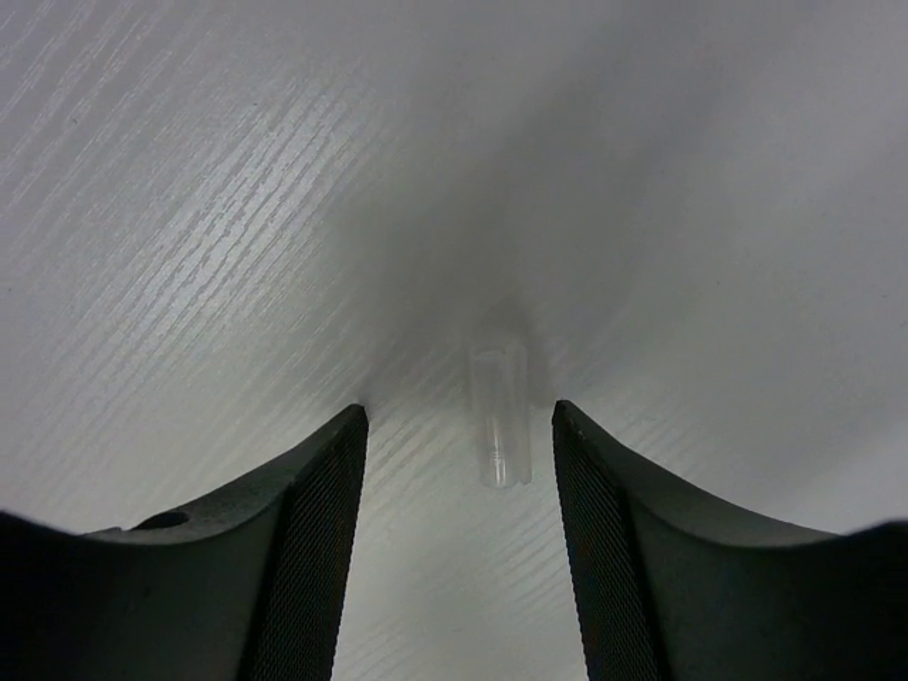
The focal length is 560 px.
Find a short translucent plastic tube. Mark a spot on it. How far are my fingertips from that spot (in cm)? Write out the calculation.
Where the fingertips would meet: at (456, 412), depth ≈ 14.9 cm
Short translucent plastic tube: at (500, 396), depth ≈ 15.2 cm
Ahead = object depth − fingertip depth = 15.2 − 14.9 = 0.3 cm
Right of the fingertips ≈ 1.2 cm
Down from the fingertips ≈ -0.4 cm
Total distance = √(ahead² + right² + down²) = √(0.3² + 1.2² + (-0.4)²) = 1.3 cm
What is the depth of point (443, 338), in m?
0.14
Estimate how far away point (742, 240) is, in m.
0.14
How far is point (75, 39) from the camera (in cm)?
11.4
